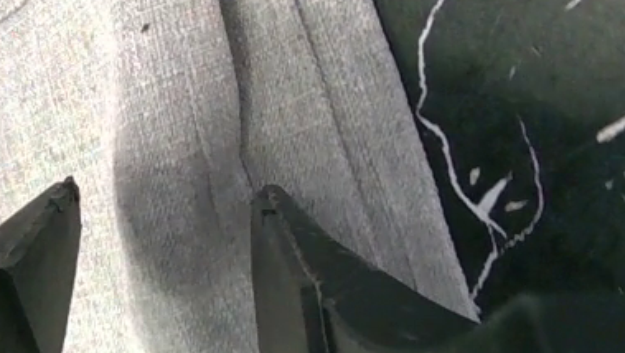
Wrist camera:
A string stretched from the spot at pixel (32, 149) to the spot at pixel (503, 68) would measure 12.7 centimeters.
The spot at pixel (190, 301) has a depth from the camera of 16.3 centimeters.
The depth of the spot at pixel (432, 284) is 14.4 centimeters.
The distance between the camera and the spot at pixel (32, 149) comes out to 19.0 centimeters.
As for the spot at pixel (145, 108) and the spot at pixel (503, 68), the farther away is the spot at pixel (145, 108).
